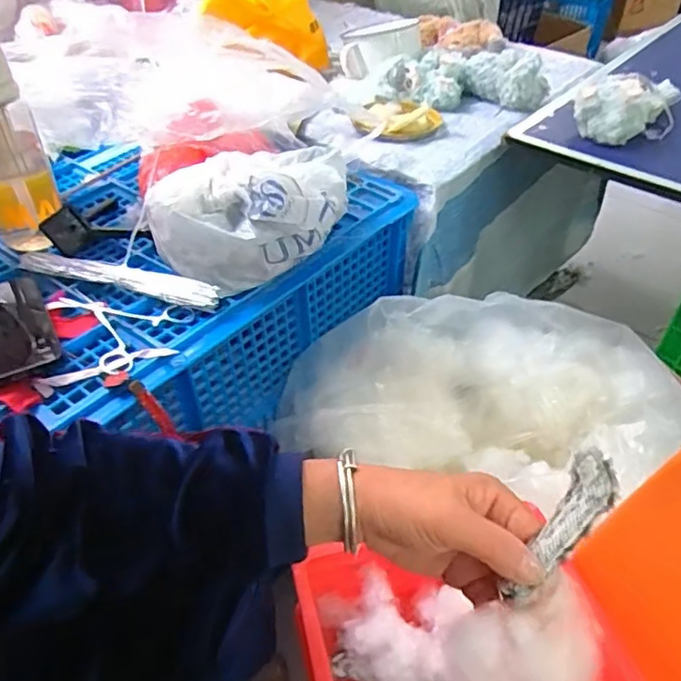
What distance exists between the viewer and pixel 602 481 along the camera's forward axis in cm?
34.4

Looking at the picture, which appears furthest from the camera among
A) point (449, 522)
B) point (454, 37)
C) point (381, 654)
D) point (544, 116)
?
point (454, 37)

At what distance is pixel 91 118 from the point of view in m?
0.719

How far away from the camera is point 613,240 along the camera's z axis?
1.586 m

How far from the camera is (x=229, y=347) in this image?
631 mm

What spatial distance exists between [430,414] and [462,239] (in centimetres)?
32.5

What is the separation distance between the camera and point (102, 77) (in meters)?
0.682

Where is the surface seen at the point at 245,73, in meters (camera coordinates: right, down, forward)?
(-0.151, -0.422, 0.934)

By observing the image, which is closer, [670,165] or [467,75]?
[670,165]

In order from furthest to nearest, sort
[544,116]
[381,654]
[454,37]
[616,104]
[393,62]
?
[454,37] > [393,62] > [544,116] > [616,104] > [381,654]

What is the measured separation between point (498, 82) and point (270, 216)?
23.85 inches

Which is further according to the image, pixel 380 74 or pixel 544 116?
pixel 380 74

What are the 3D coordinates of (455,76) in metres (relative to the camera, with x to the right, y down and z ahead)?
(0.198, -0.454, 1.014)

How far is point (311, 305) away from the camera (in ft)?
2.380

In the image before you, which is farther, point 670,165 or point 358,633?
point 670,165

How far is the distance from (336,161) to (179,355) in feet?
0.978

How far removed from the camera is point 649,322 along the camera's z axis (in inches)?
55.89

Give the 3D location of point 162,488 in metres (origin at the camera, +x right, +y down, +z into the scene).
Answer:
(-0.114, 0.095, 0.376)

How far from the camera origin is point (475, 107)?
1.022 m

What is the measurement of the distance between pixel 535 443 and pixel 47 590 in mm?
592

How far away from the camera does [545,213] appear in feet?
4.071

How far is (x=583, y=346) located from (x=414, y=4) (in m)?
1.180

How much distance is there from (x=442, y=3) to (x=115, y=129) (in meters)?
1.180
